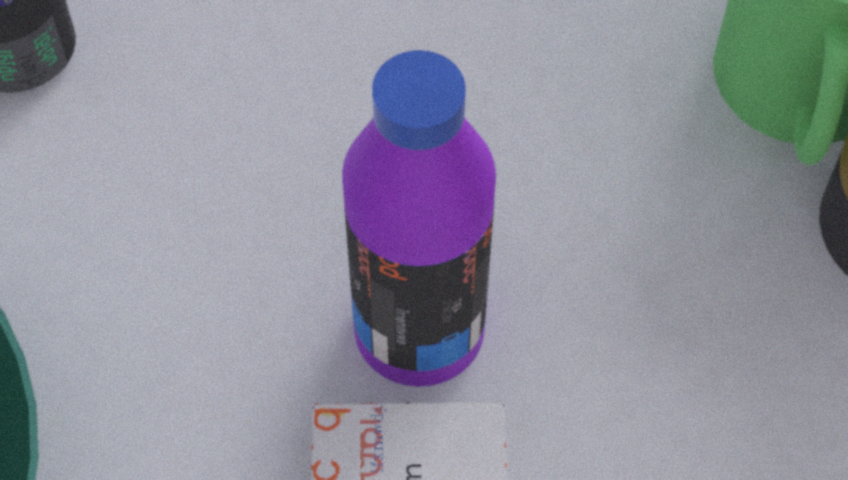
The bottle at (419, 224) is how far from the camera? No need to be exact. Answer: 0.55 m.
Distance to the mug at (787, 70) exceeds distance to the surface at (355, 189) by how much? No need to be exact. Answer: 0.12 m.
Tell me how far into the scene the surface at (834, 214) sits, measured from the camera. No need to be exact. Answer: 0.67 m.
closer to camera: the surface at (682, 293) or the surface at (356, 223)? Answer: The surface at (356, 223).
